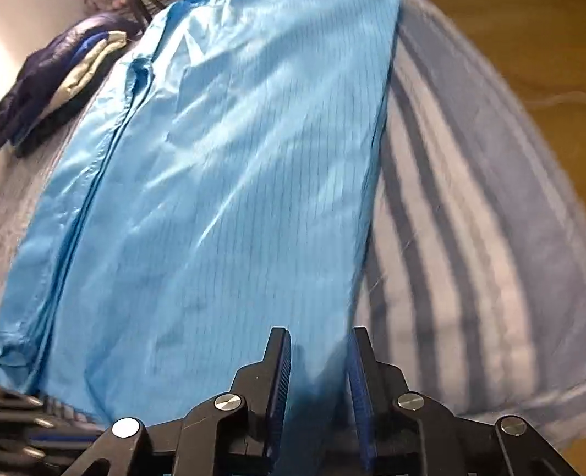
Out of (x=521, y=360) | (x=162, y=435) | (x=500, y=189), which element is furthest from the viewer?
(x=500, y=189)

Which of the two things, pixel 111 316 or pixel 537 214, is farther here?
pixel 111 316

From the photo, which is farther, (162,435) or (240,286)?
(240,286)

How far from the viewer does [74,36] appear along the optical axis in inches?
20.86

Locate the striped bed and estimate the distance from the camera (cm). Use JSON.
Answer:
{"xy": [480, 237], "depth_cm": 14.9}

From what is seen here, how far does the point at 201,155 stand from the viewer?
262 mm

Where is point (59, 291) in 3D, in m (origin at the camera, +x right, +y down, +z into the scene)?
(-0.220, 0.047, 0.261)

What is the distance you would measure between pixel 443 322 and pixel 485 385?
0.115 feet

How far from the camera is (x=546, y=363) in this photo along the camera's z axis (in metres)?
0.11

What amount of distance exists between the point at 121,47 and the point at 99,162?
512 millimetres

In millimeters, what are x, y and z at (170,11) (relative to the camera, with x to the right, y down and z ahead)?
(-256, -461, 546)

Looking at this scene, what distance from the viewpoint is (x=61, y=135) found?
547mm

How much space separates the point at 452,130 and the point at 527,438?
182 millimetres

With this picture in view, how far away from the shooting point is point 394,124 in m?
0.20

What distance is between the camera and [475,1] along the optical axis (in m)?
0.85

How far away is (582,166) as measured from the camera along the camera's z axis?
455 millimetres

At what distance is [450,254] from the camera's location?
15.2cm

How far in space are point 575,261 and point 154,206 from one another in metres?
0.28

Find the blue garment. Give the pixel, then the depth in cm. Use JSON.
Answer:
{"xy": [226, 171], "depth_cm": 23.5}
